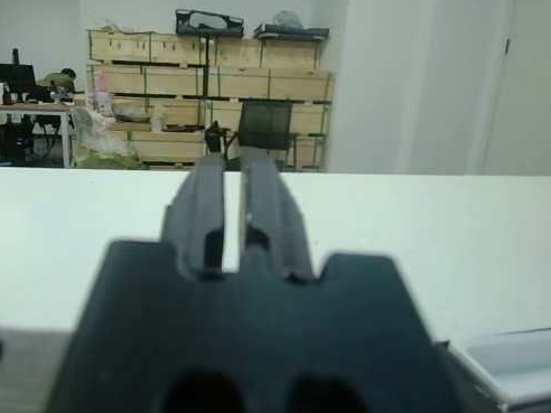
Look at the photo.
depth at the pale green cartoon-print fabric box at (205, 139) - Not in view.
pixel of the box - (534, 365)
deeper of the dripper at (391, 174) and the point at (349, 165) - No dripper visible.
